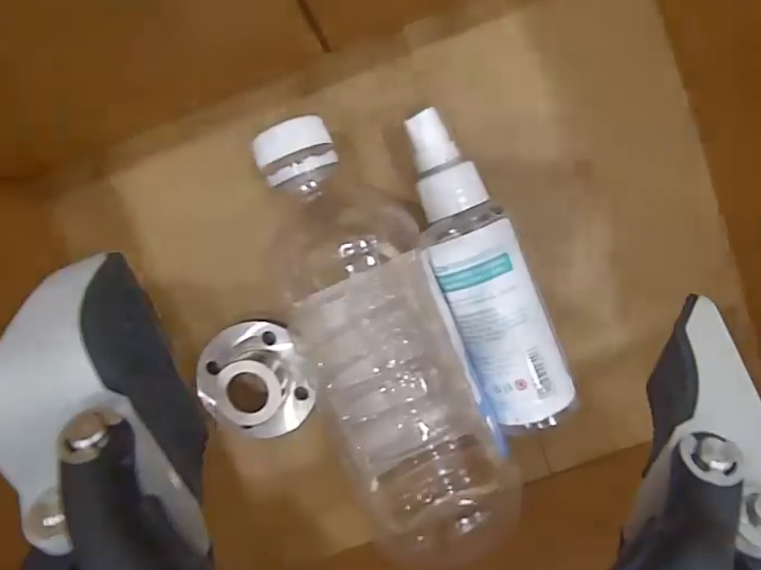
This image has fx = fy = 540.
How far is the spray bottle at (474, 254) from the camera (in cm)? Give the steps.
Real size ≈ 12.7 cm
Opposite edges: (417, 111), (543, 428)
Size in the image = √((543 − 417)² + (428 − 111)²) = 341 px
Depth = focal length × real size / size in the image = 540 × 12.7 / 341 = 20.1 cm
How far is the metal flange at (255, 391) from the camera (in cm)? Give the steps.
Real size ≈ 5.2 cm
Opposite edges: (231, 327), (272, 437)
Size in the image = √((272 − 231)² + (437 − 327)²) = 117 px
Depth = focal length × real size / size in the image = 540 × 5.2 / 117 = 24.0 cm
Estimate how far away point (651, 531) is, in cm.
7.3
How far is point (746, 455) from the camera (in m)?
0.08
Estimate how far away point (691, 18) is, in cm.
20.8
